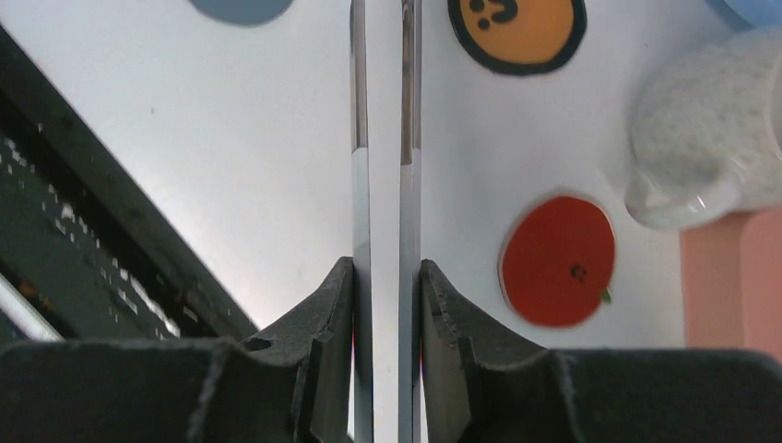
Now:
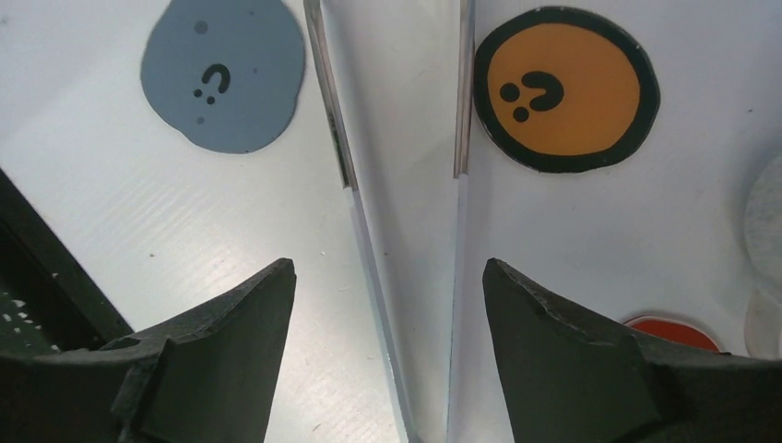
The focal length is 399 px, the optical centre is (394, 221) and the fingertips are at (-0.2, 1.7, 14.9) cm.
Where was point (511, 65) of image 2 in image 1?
out of view
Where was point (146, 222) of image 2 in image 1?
[147, 80]
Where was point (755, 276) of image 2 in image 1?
[636, 160]
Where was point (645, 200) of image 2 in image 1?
[569, 103]
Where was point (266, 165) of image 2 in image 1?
[267, 40]
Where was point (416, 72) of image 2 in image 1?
out of view
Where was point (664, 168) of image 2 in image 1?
[585, 79]
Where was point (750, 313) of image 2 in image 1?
[629, 188]
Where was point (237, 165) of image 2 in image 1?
[239, 37]
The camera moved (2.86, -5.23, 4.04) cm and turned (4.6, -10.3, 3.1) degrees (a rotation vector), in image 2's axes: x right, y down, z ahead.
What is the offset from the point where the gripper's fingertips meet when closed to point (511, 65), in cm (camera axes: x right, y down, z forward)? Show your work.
Same point in image 1: out of view, so can't triangulate
Depth by eye ≈ 19.7 cm
Right of the camera = (x − centre x) × depth ÷ focal length = (511 − 394) × 19.7 ÷ 399 = 5.8 cm
Down from the camera = (y − centre y) × depth ÷ focal length = (65 − 221) × 19.7 ÷ 399 = -7.7 cm
From the fingertips = (right, down, depth) − fingertips = (5.8, -7.7, 19.7) − (-0.2, 1.7, 14.9) = (6.0, -9.4, 4.8) cm
Between the fingers? no
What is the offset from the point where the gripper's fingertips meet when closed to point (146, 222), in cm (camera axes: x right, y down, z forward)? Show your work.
Same point in image 1: (147, 80)
Lens distortion: small
Without the rotation = (147, 80) rotated by (-4.6, 10.3, -3.1) degrees = (236, 136)
Parallax in x = 236 − 146 = 90 px
Pixels from centre = 236 − 394 = -158 px
Depth = (focal length × move right − pixels from centre × move ahead) ÷ parallax = (399 × 2.86 − (-158) × 4.04) ÷ 90 = (1141.14 − (-638.32)) ÷ 90 = 1779.46 ÷ 90 = 19.8 cm
Right of the camera ≈ -12.5 cm
Down from the camera ≈ 0.1 cm
From the fingertips = (right, down, depth) − fingertips = (-12.5, 0.1, 19.8) − (-0.2, 1.7, 14.9) = (-12.3, -1.6, 4.9) cm
Between the fingers? no
